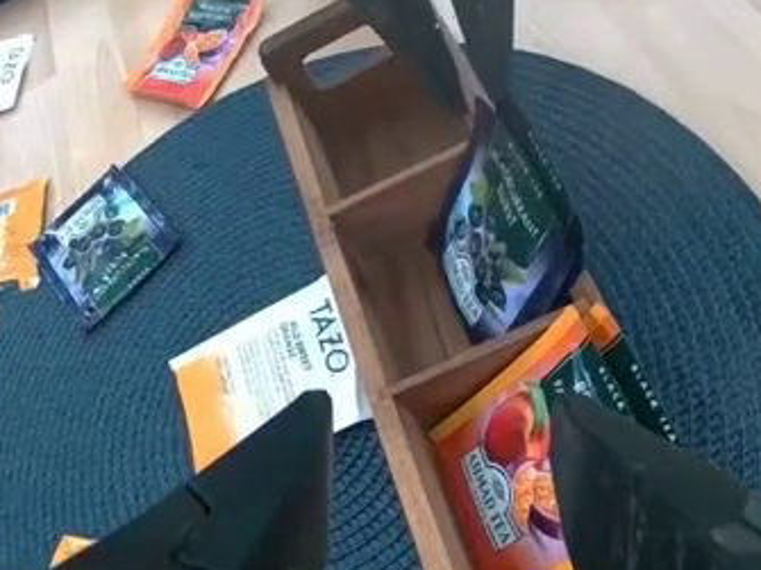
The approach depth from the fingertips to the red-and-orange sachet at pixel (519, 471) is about 99 mm.
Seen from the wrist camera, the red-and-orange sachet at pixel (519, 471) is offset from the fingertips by 32 mm to the right.
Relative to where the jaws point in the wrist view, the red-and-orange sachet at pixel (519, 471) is 68 mm down.
